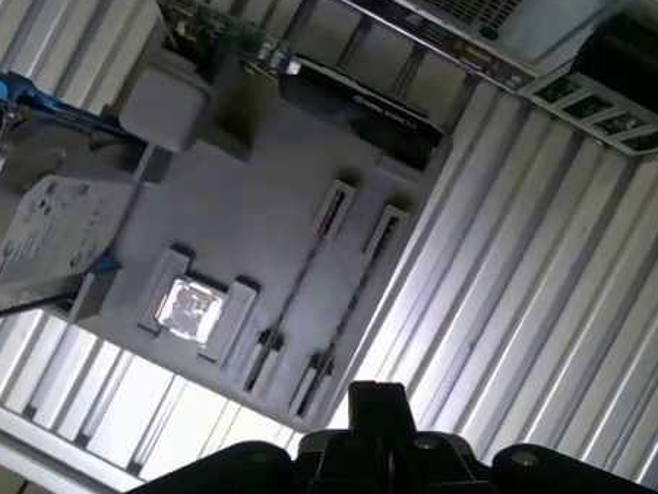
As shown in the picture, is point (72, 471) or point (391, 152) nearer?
point (391, 152)

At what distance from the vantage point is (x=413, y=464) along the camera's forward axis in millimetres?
106

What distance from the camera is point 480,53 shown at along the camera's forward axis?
32.3 cm

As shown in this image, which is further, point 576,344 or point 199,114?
point 576,344

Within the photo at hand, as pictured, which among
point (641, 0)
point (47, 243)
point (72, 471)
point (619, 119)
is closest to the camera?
point (641, 0)

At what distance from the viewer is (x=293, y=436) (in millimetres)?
383

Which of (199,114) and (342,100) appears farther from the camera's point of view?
(342,100)

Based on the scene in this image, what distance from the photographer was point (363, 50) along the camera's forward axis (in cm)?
36.9

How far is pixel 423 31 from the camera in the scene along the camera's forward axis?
0.341 m

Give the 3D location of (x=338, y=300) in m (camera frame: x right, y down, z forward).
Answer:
(0.006, 0.034, 0.373)

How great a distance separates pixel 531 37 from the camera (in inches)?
10.88

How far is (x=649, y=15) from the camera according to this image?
0.208 metres

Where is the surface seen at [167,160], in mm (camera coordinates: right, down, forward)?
(-102, -55, 363)

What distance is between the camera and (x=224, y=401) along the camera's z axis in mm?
385

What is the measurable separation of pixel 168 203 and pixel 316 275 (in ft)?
0.344

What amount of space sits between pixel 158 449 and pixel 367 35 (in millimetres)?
305

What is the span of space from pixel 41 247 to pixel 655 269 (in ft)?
1.209

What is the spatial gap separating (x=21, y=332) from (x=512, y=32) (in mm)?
354

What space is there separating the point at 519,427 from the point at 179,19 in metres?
0.328

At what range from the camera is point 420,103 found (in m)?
0.371

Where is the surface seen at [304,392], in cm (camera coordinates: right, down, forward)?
(-1.5, 8.8, 35.7)

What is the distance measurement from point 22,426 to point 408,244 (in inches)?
11.16

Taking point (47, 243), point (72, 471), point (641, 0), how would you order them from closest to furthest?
point (641, 0), point (47, 243), point (72, 471)
